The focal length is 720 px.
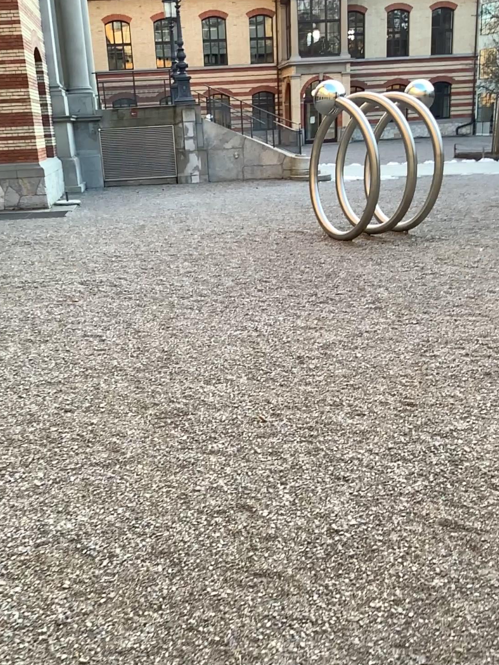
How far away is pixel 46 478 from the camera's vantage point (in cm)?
351

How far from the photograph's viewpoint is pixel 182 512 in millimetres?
3156

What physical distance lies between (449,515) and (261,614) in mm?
1021

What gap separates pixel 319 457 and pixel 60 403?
1.75 metres

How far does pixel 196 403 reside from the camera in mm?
4418

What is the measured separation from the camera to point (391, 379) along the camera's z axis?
4.70 metres

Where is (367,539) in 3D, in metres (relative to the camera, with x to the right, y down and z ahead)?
(0.48, 0.84, 2.90)

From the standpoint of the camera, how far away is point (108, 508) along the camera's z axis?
126 inches

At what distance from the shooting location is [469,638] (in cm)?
231

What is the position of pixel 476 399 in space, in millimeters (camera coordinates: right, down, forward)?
(1349, 404, 4309)

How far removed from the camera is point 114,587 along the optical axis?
8.65ft

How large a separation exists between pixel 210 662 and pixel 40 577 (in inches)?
32.4

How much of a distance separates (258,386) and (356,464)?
1.24 meters

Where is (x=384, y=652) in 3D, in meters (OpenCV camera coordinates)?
(0.43, 1.01, 2.26)

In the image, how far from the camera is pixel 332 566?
273 centimetres

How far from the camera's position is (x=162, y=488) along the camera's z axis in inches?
133
